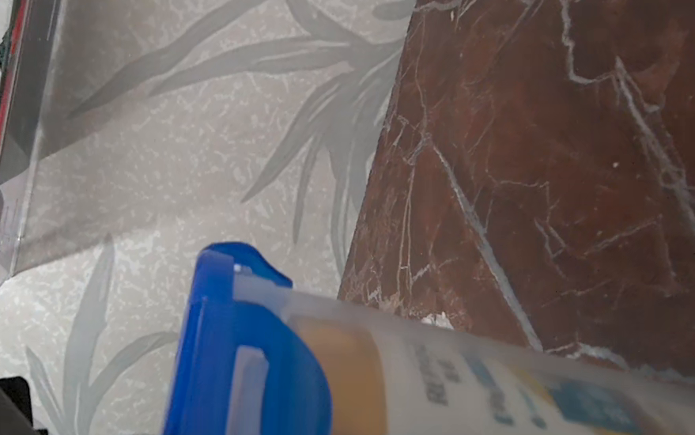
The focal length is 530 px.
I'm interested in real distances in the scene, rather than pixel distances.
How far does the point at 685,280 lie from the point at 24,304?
0.60m

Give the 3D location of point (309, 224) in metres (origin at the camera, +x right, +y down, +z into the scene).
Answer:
(-0.046, 0.006, 0.594)

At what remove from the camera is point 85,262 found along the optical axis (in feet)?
1.83

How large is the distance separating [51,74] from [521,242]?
18.43 inches

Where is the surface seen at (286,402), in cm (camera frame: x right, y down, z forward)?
(-1.2, 3.1, 9.9)

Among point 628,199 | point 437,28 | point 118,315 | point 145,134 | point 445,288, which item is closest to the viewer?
point 628,199

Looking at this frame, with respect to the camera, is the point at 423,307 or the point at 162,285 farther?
the point at 162,285

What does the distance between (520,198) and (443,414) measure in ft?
0.59

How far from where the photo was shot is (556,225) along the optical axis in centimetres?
24.5

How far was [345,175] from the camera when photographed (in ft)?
1.93

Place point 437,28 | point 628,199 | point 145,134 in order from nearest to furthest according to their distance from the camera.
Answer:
point 628,199 < point 437,28 < point 145,134

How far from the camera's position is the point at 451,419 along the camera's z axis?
0.11 m

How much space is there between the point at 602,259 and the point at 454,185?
0.450 ft

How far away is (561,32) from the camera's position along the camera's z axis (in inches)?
10.55

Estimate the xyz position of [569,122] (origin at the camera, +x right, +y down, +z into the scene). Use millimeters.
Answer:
(96, -40, 249)

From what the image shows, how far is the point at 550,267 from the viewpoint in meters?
0.24

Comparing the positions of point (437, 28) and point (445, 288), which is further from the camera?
point (437, 28)

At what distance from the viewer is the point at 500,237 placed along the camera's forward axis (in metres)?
0.28

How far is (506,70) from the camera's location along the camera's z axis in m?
0.31

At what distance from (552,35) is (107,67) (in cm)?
42.1

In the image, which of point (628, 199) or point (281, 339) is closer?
point (281, 339)

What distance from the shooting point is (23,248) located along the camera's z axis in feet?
1.77

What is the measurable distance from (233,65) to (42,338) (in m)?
0.36
